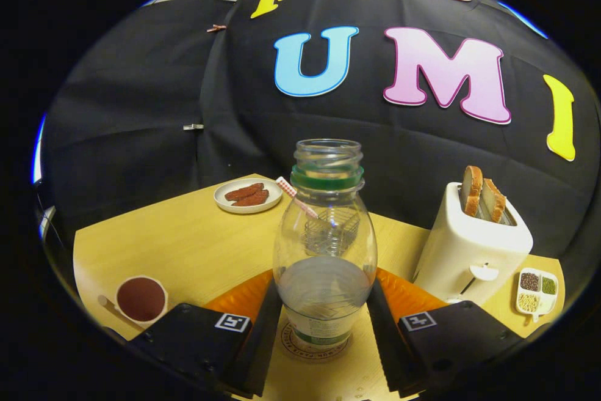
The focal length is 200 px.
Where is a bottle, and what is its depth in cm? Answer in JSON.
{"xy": [324, 258], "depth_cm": 9.0}
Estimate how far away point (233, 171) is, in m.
0.854
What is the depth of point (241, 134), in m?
0.769
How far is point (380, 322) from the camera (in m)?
0.077
